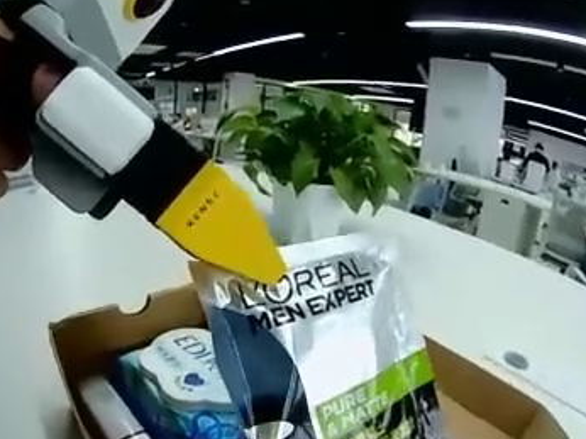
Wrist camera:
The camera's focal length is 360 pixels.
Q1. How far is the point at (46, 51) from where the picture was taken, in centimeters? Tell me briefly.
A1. It's 8 cm away.

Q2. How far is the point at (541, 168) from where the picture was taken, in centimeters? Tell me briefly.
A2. It's 451 cm away.

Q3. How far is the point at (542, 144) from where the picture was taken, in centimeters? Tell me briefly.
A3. It's 519 cm away.

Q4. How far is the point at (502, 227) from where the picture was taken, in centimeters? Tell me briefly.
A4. It's 278 cm away.

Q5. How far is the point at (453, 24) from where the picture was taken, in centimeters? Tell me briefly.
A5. It's 353 cm away.

